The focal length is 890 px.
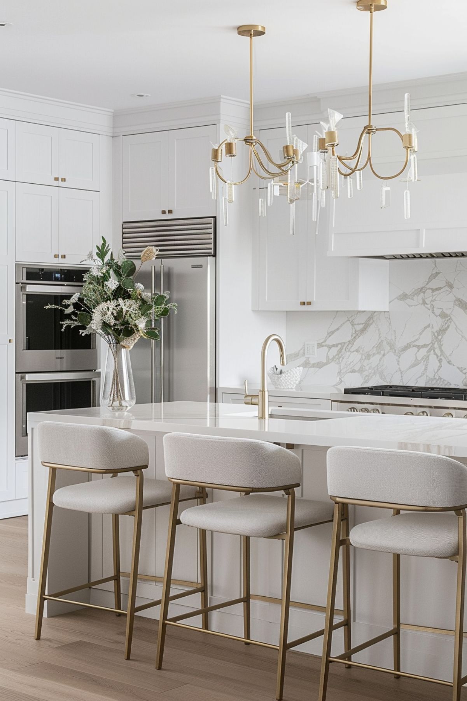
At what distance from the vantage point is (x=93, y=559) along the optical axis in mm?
4082

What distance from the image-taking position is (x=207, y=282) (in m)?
5.89

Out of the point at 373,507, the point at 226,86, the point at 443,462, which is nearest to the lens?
the point at 443,462

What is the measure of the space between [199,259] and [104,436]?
2.67 m

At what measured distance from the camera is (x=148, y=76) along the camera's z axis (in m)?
5.36

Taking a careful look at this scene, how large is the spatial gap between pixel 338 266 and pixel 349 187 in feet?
6.79

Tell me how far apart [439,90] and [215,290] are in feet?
6.18

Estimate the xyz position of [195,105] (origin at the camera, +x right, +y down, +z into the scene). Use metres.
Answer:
(-0.25, -1.64, 5.95)

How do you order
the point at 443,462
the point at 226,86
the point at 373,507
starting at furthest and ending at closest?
the point at 226,86
the point at 373,507
the point at 443,462

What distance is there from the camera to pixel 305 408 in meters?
5.65

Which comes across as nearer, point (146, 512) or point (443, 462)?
point (443, 462)

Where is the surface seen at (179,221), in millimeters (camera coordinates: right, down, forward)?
(-370, -882, 6098)

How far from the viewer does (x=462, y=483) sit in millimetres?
2625

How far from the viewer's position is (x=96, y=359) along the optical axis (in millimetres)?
6367

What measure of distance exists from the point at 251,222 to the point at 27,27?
7.25ft

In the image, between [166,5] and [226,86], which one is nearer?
[166,5]

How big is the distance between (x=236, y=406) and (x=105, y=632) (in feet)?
3.95

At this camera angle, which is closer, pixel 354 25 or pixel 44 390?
pixel 354 25

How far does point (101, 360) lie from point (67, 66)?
6.90ft

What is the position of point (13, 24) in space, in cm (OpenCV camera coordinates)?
(-110, -162, 443)

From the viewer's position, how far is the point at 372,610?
3293 millimetres

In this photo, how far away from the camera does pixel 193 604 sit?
3.78 meters

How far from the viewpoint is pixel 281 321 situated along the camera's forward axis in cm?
648
